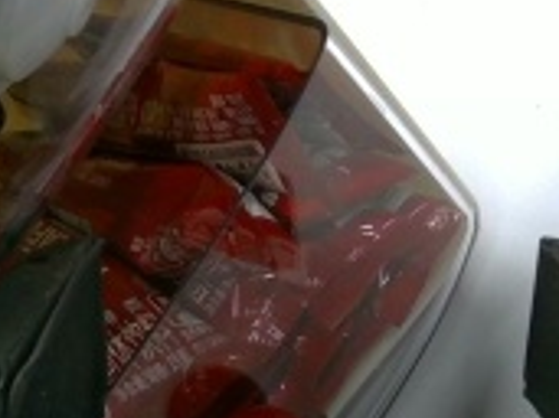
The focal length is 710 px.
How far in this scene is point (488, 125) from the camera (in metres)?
0.186

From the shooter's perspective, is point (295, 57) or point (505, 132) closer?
point (295, 57)

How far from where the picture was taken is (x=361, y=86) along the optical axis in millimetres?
120

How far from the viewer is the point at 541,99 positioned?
18.1 centimetres

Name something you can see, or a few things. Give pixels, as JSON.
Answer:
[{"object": "clear drawer", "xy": [338, 269]}]

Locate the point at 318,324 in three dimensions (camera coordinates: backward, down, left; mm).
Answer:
(-128, 21, -7)

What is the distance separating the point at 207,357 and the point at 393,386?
0.063m

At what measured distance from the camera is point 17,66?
89mm

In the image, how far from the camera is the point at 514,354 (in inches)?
5.95

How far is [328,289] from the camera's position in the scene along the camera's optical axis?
127mm

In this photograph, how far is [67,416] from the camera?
0.077 metres

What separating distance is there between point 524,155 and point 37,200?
0.410ft

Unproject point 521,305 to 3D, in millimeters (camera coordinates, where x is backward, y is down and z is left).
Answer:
(-156, 21, -53)

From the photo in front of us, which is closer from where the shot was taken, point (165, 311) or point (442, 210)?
point (165, 311)

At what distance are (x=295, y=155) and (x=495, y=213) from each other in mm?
74

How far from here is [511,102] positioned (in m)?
0.186

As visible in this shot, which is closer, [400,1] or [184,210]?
[184,210]

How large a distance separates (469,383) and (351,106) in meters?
0.071
